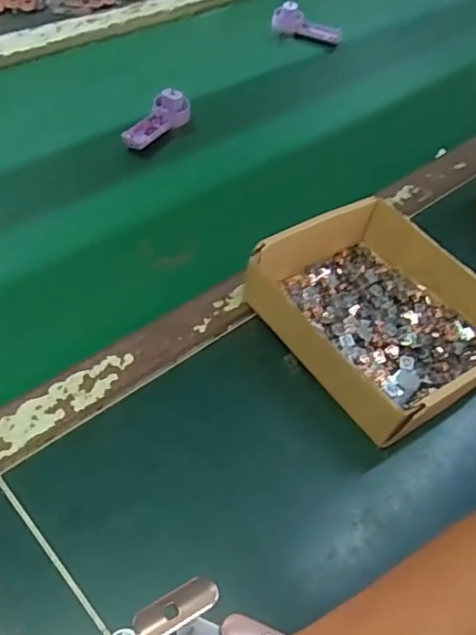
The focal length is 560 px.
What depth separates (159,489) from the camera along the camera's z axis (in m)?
0.348

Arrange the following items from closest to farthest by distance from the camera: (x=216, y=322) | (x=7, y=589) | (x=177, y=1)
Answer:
1. (x=7, y=589)
2. (x=216, y=322)
3. (x=177, y=1)

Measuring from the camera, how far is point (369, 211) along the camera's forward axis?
0.488m

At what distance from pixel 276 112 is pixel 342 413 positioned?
1.317ft

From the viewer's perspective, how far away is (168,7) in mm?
788

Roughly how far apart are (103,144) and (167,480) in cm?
37.6

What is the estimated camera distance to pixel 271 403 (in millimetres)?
403

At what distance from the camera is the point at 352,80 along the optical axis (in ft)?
2.386

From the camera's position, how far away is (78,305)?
18.30 inches

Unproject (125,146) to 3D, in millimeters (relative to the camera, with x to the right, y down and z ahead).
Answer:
(-115, -171, 579)

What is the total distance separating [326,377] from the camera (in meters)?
0.404

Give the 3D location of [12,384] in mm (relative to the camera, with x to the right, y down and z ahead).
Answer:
(-179, 53, 433)

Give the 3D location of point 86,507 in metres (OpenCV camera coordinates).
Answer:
(-0.092, 0.116, 0.329)

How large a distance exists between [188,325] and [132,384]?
69mm

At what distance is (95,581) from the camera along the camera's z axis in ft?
0.995

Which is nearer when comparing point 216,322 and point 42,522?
point 42,522

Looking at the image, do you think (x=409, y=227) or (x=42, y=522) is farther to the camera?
(x=409, y=227)

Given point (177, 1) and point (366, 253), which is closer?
point (366, 253)

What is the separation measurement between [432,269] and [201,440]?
0.772ft

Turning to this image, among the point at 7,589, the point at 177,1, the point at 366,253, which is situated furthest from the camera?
the point at 177,1

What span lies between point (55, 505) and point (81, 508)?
0.052 ft

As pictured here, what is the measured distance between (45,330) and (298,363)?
0.205 meters

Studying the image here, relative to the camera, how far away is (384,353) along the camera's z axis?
0.424 m
